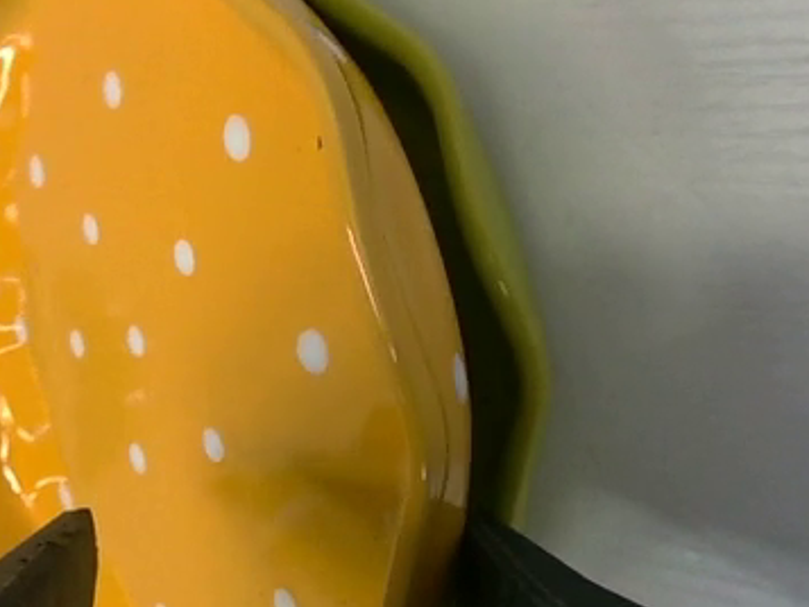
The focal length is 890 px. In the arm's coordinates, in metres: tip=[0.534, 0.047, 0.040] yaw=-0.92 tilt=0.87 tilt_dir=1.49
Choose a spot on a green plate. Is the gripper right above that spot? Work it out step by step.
Green plate: at (467, 209)
Going straight down, the gripper lands at: (321, 510)
Gap right in the image ≈ 0.019 m
Gap up in the image ≈ 0.052 m
Image right, in the arm's axes = (cos(yaw), sin(yaw)) = (cos(-0.92), sin(-0.92)) = (0.606, -0.796)
Image up, in the arm's axes = (-sin(yaw), cos(yaw)) = (0.796, 0.606)
Move = gap right × image right + gap up × image up = 0.019 × (0.606, -0.796) + 0.052 × (0.796, 0.606) = (0.053, 0.016) m
Goal = tip + move = (0.534, 0.047) + (0.053, 0.016) = (0.587, 0.063) m
Distance to move = √(0.053² + 0.016²) = 0.055 m
Lined up (within 0.02 m)? 0.055 ≥ 0.02, so no
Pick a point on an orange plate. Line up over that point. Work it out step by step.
Orange plate: at (186, 331)
Going straight down, the gripper lands at: (321, 510)
Gap right in the image ≈ -0.038 m
Gap up in the image ≈ 0.026 m
Image right, in the arm's axes = (cos(yaw), sin(yaw)) = (cos(-0.92), sin(-0.92)) = (0.606, -0.796)
Image up, in the arm's axes = (-sin(yaw), cos(yaw)) = (0.796, 0.606)
Move = gap right × image right + gap up × image up = -0.038 × (0.606, -0.796) + 0.026 × (0.796, 0.606) = (-0.002, 0.046) m
Goal = tip + move = (0.534, 0.047) + (-0.002, 0.046) = (0.532, 0.093) m
Distance to move = √((-0.002)² + 0.046²) = 0.046 m
Lined up before moving (within 0.02 m)? 0.046 ≥ 0.02, so no
